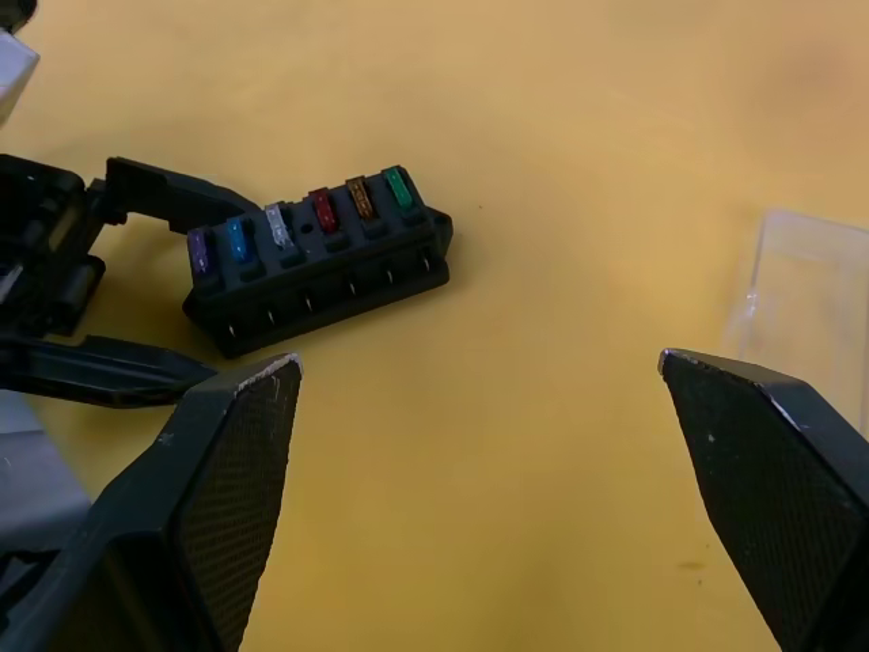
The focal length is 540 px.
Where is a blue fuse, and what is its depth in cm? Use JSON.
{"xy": [239, 247], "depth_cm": 19.9}
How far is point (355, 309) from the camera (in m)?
0.212
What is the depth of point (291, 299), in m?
0.202
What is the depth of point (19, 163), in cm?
19.2
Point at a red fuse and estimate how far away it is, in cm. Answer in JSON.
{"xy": [323, 211], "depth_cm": 20.4}
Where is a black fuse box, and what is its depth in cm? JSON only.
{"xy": [285, 270], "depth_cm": 19.5}
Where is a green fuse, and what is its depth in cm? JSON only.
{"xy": [402, 196], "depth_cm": 20.4}
